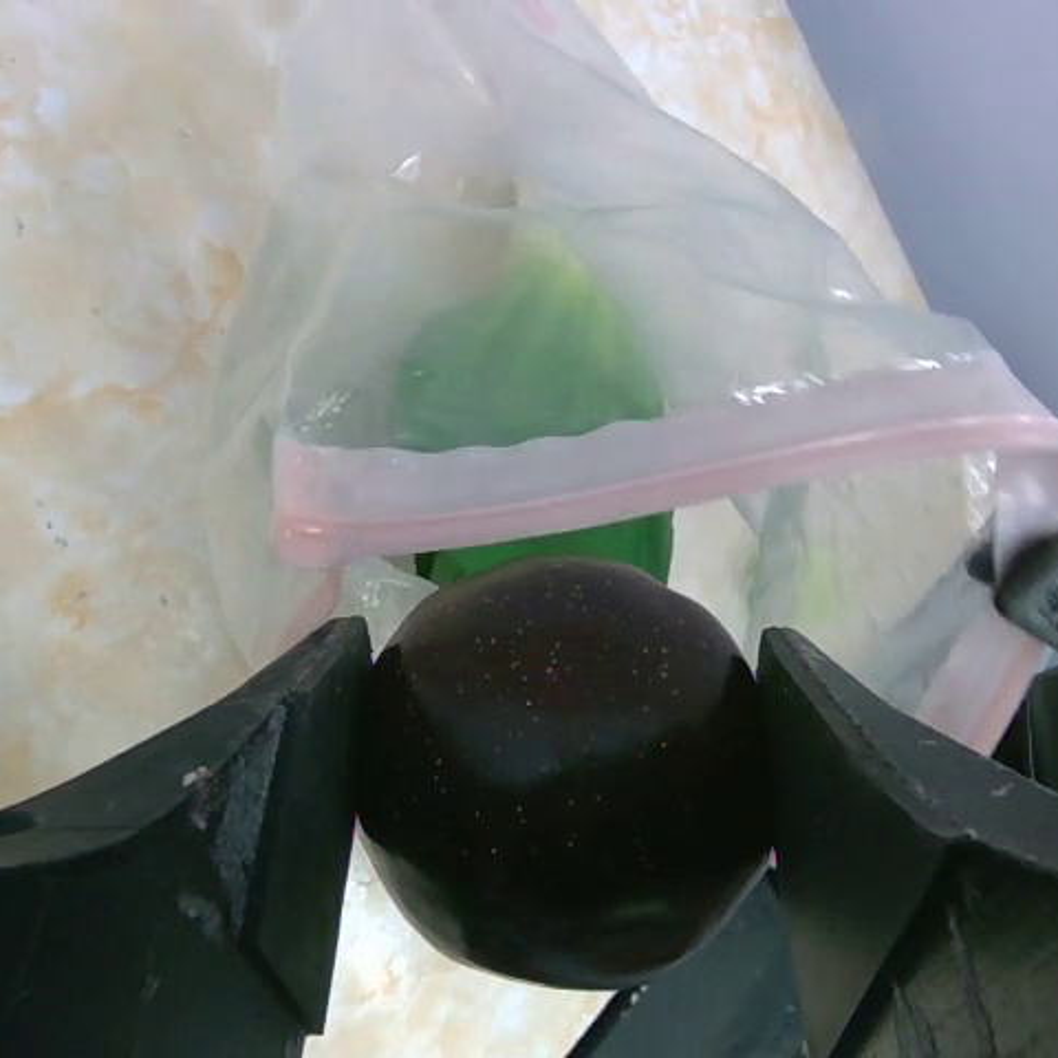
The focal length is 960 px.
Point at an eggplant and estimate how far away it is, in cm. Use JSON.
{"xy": [567, 761], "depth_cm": 11.5}
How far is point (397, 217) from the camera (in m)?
0.320
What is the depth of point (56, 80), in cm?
27.9
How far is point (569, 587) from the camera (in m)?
0.136
